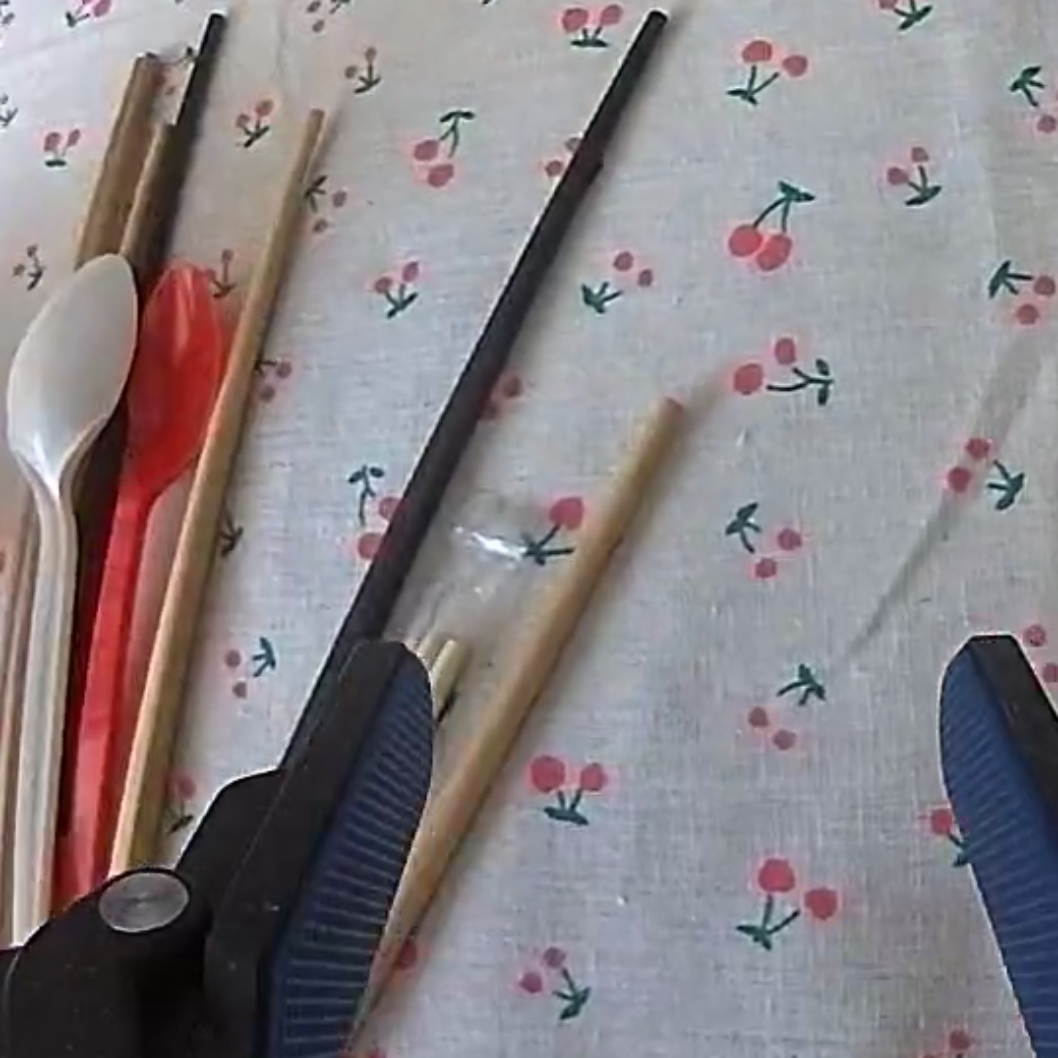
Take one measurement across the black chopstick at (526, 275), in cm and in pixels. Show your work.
Real span ~ 13.8 cm
Edges: (351, 650), (650, 13)
Span in pixels = sqrt((650 - 351)**2 + (650 - 13)**2) = 704 px
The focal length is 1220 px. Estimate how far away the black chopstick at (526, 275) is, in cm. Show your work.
Distance = focal length * real span / span in pixels = 1220 * 13.8 / 704 = 23.9 cm
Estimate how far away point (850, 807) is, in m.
0.18
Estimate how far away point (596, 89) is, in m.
0.24
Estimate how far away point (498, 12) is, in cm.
25.6
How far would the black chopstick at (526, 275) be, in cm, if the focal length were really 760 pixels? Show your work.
Distance = focal length * real span / span in pixels = 760 * 13.8 / 704 = 14.9 cm
